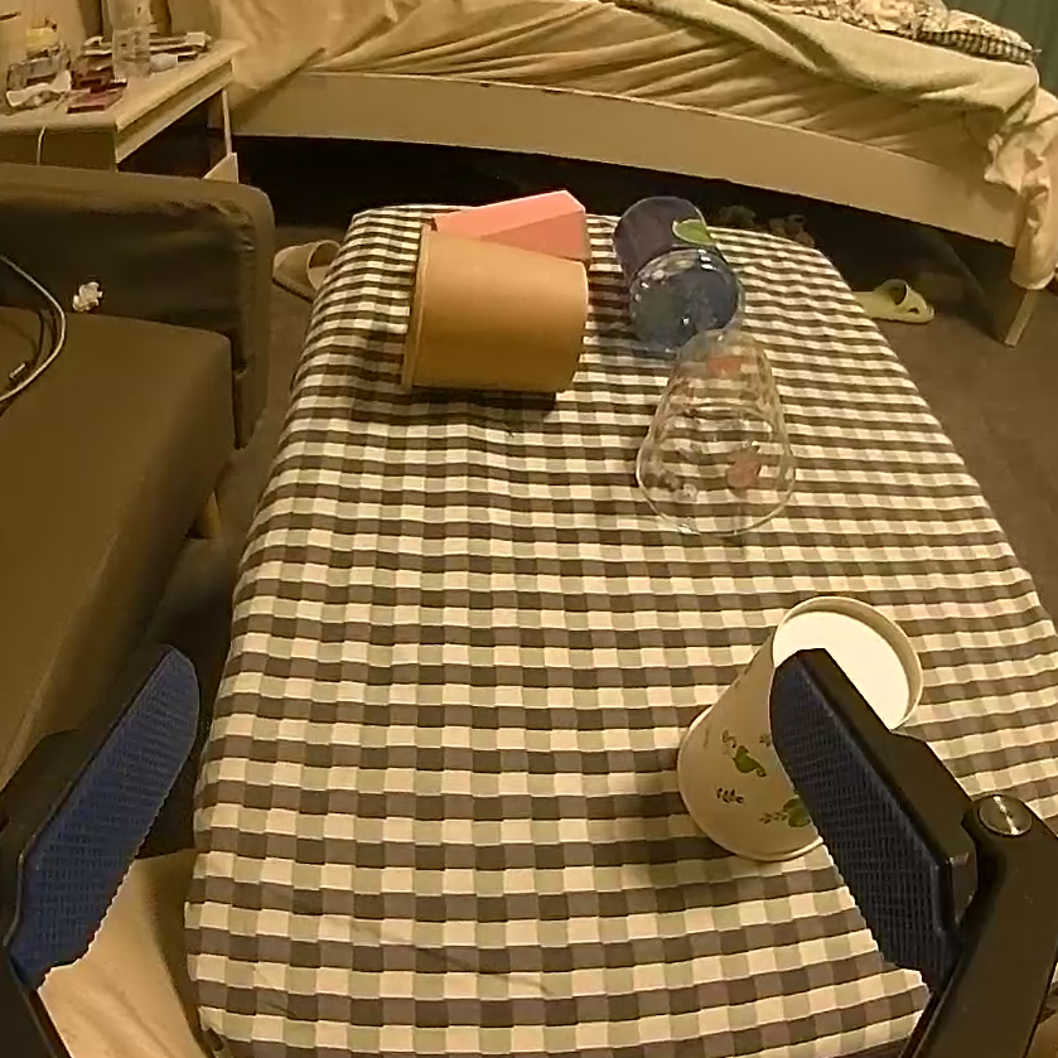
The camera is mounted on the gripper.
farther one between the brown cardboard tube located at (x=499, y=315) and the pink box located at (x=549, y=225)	The pink box
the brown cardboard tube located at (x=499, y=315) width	9cm
